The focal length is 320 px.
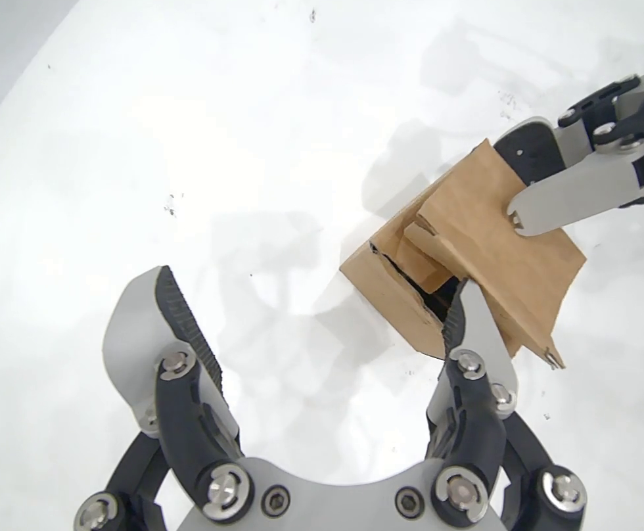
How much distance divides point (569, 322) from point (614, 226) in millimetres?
96

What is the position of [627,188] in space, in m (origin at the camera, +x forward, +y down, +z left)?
(0.113, -0.031, -0.120)

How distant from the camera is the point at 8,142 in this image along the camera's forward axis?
0.670ft

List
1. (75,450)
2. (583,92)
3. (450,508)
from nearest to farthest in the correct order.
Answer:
(450,508) < (75,450) < (583,92)

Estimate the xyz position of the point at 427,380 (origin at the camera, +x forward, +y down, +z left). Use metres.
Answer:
(0.211, 0.081, -0.074)

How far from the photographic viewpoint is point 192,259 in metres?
0.206

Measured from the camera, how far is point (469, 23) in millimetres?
253

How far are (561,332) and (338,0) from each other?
0.308m

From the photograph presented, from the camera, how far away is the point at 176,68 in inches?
8.76

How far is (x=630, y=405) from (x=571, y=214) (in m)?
0.221

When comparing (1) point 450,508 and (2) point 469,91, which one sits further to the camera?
(2) point 469,91

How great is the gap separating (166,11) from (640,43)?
43.0 centimetres

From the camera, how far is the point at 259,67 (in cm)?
22.9

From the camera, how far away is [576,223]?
0.788ft

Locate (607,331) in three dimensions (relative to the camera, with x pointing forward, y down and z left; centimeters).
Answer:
(23.1, 5.3, -23.2)

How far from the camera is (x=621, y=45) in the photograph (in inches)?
10.66

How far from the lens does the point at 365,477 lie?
19.8 cm

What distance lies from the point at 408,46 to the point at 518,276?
0.207 m

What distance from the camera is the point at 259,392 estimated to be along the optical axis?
0.199 meters

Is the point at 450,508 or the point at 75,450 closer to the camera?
the point at 450,508

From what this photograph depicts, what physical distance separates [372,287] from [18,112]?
10.15 inches

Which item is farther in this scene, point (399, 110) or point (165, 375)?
point (399, 110)

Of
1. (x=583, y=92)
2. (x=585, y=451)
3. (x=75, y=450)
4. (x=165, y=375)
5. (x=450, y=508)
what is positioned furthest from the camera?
(x=583, y=92)
